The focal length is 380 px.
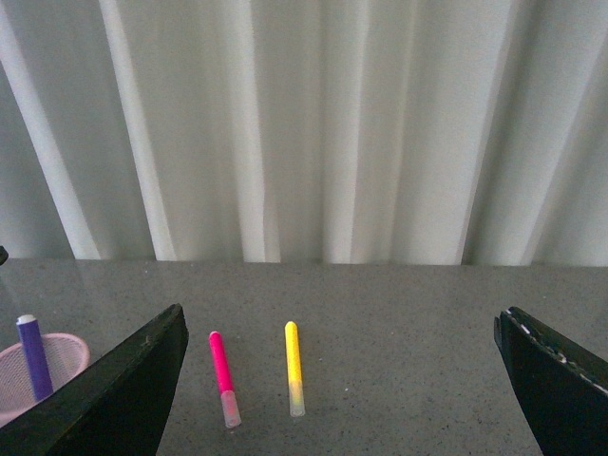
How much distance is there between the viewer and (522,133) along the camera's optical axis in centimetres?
54.8

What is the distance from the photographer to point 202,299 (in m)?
0.561

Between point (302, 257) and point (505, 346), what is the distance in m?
0.595

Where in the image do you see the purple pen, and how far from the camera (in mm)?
[34, 357], 333 mm

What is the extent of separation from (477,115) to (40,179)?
2.318 feet

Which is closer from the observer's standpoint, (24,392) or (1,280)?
(24,392)

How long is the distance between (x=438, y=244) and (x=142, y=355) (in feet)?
2.001

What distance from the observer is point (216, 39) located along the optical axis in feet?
1.659

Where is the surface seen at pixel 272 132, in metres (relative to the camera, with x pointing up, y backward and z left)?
(0.144, -0.544, 0.046)

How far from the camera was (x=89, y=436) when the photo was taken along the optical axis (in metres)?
0.064

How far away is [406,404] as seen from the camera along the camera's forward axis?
16.01 inches

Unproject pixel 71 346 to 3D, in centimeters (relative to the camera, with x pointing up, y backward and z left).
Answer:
(-11.2, -37.0, 23.0)

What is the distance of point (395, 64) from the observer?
50.8cm

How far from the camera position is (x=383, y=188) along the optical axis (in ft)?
1.975

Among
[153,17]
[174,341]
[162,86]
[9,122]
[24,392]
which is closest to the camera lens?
[174,341]

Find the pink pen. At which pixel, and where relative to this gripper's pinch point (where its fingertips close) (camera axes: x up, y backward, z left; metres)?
[222,377], offset (-0.140, -0.322, 0.099)

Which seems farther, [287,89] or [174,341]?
[287,89]

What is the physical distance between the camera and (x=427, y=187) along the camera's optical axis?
23.32 inches
